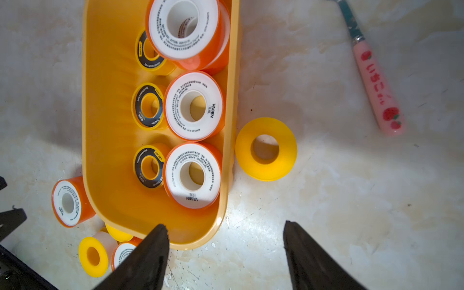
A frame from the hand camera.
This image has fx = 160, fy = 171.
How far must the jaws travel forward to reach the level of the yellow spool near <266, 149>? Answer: 9.5 centimeters
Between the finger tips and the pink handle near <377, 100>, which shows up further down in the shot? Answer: the finger tips
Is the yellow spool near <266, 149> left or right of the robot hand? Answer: right
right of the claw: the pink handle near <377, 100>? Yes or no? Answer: yes
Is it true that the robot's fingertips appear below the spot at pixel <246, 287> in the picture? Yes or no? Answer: no
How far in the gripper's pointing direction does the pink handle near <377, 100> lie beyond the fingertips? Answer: 8.0 centimeters
